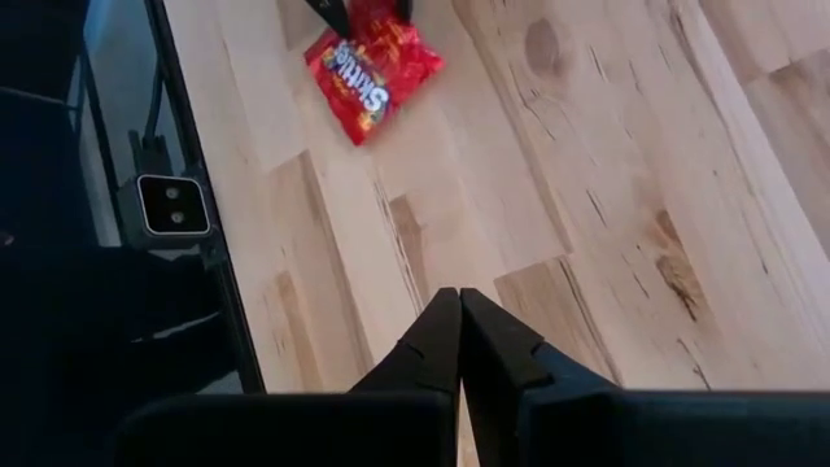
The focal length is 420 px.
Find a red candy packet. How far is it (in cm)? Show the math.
Pixel: (370, 69)
Edges: (327, 98), (407, 24)
Size in pixels = sqrt((407 - 327)**2 + (98 - 24)**2) = 109 px
Real size ~ 6.7 cm
Distance = focal length * real size / size in pixels = 420 * 6.7 / 109 = 25.8 cm
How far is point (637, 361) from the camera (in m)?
0.193
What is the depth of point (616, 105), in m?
0.198
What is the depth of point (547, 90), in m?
0.212
